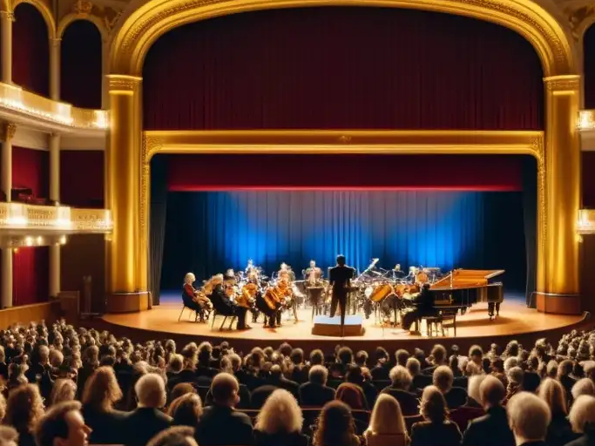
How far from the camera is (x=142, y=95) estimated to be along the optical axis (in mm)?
21483

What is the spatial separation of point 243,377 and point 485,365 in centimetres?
306

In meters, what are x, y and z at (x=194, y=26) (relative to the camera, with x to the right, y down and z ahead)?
(-3.03, -5.81, 21.76)

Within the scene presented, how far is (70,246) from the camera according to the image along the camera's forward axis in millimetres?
21599

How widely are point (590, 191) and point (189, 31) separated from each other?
41.5ft

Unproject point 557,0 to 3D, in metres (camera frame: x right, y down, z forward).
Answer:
(7.39, -6.34, 20.28)

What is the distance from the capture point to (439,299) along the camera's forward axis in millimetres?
14765

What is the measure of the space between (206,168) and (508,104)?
907 centimetres

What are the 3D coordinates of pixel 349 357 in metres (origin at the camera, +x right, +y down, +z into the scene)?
(0.74, 1.89, 10.15)

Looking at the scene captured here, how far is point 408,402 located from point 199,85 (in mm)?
15787

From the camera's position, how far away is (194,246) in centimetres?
2711

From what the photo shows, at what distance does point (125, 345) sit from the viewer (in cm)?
1168

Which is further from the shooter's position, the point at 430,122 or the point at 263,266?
the point at 263,266

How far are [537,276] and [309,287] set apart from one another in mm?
7356

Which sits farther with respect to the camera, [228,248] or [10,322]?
[228,248]

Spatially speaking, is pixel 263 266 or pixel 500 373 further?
pixel 263 266

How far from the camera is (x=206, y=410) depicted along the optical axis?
5.93m

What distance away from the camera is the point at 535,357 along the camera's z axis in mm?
9615

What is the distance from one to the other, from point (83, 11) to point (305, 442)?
18.2m

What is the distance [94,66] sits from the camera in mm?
21502

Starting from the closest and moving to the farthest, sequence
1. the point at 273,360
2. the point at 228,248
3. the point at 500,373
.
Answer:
the point at 500,373 → the point at 273,360 → the point at 228,248

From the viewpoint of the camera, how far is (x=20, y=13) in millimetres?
20256

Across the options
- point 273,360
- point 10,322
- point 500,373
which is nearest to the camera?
point 500,373
